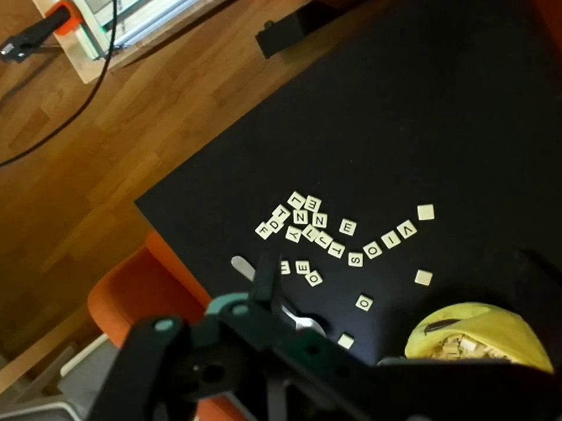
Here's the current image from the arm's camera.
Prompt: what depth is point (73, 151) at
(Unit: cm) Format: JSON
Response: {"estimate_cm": 178}

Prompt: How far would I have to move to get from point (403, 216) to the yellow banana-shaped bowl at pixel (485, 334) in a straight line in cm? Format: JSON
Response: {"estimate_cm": 17}

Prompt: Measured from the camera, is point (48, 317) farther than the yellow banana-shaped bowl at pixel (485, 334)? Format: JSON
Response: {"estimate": true}

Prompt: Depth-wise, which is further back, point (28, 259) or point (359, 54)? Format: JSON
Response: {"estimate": "point (28, 259)"}

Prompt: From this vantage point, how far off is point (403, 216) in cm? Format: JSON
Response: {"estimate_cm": 53}

